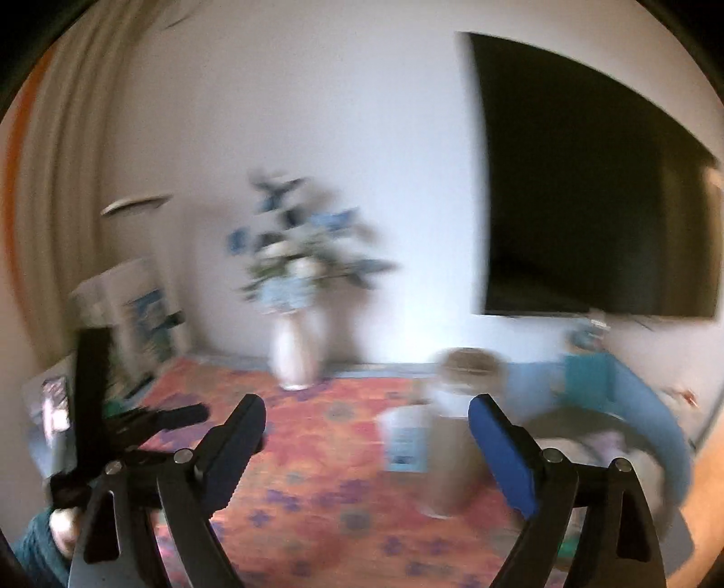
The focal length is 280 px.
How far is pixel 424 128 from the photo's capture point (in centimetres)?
46.8

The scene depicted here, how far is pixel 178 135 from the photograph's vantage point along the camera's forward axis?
512mm

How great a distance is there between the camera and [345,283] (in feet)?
1.96

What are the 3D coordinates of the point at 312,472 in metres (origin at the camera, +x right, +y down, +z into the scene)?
(-0.071, 0.216, 0.336)

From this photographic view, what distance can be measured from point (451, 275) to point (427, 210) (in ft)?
0.47

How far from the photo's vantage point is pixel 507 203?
0.41 m

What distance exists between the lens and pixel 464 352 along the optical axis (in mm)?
227

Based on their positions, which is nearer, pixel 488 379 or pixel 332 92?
pixel 488 379

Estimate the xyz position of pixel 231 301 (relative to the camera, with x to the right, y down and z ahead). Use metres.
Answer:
(-0.336, -0.037, 0.648)

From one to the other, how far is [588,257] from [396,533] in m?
0.58

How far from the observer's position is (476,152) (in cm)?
46.9

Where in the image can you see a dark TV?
(588, 190)

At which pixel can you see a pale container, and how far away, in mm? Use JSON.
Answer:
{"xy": [407, 439], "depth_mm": 334}

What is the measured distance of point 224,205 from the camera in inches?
22.37

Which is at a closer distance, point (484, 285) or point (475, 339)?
point (484, 285)

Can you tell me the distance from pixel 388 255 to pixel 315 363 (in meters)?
0.27

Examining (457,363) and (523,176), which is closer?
(457,363)

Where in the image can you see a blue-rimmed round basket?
[652, 434]

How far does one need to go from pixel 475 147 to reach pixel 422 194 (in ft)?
0.53

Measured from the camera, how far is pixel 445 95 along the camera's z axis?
1.421 ft
